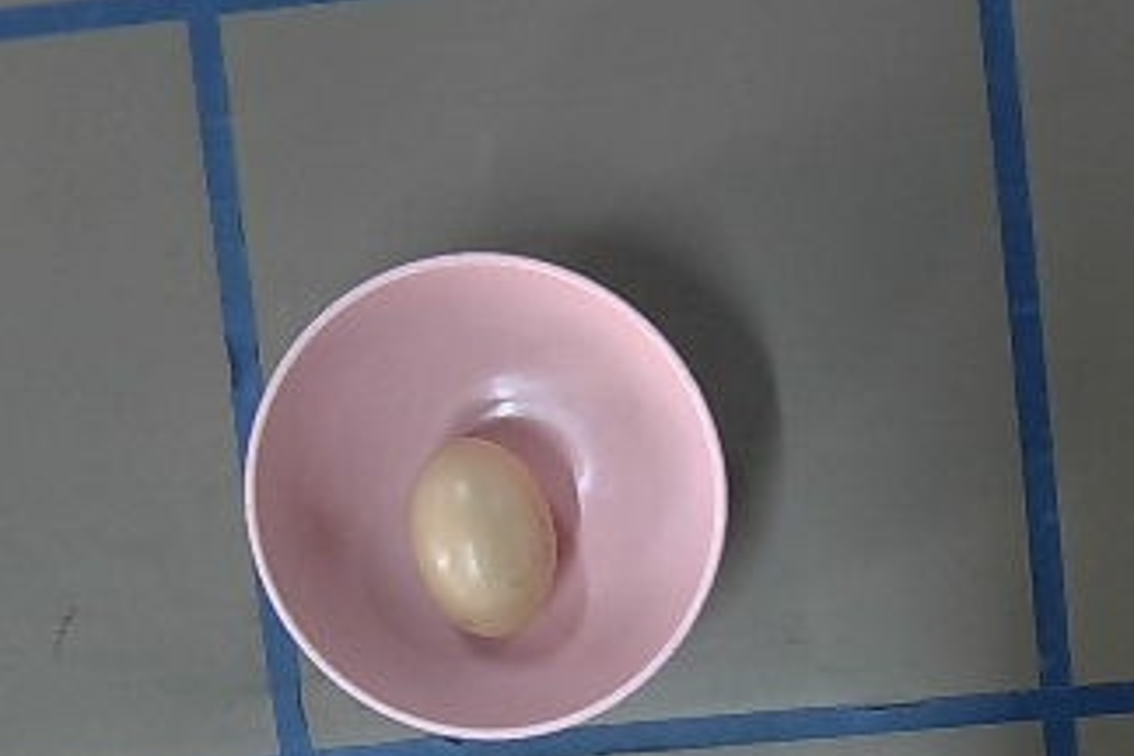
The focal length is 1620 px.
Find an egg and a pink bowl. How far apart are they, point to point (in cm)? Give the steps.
Egg: pixel (484, 537), depth ≈ 47.1 cm
Pink bowl: pixel (642, 390), depth ≈ 47.2 cm
Offset across the image ≈ 6.3 cm
Depth offset = 47.2 − 47.1 = 0.1 cm
Distance = √(offset across the image² + depth offset²) = √(6.3² + 0.1²) = 6.3 cm
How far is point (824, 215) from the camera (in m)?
0.493
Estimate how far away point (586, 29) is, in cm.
49.1
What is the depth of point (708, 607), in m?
0.506
